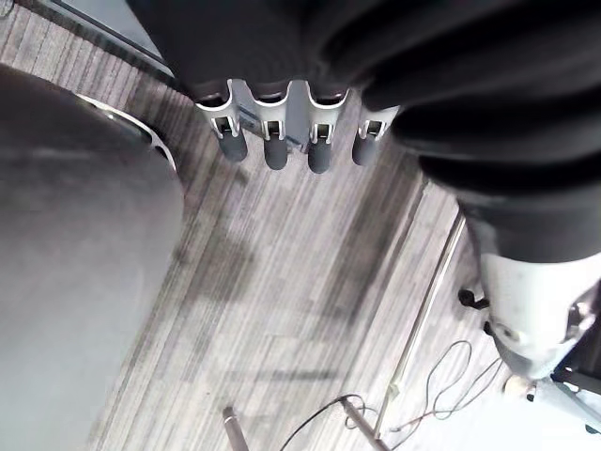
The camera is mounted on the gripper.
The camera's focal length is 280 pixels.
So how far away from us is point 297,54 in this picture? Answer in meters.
Somewhere near 0.071 m.
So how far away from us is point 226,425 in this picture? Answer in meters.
Somewhere near 0.731 m.
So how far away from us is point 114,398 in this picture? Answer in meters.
Somewhere near 0.621 m.
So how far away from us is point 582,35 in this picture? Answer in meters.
Somewhere near 0.041 m.
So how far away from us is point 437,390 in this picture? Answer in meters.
Somewhere near 1.276 m.
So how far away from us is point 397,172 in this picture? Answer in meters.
Somewhere near 0.863 m.
